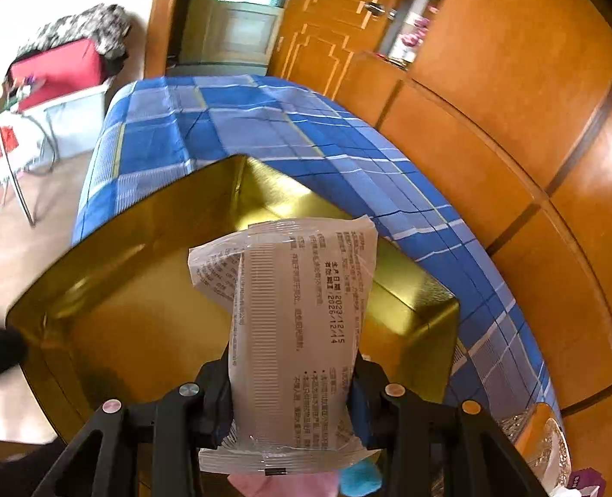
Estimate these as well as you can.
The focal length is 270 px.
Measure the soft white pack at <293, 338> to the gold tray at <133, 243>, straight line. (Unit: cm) ~19.0 centimeters
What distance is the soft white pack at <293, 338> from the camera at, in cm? ~8.5 centimeters
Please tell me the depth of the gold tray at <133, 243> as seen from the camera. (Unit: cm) ~19.8 centimeters
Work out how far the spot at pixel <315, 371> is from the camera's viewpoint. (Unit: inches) ~3.3 inches
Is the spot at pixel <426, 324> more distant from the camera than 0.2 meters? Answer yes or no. yes
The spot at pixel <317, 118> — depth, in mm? ~520 millimeters
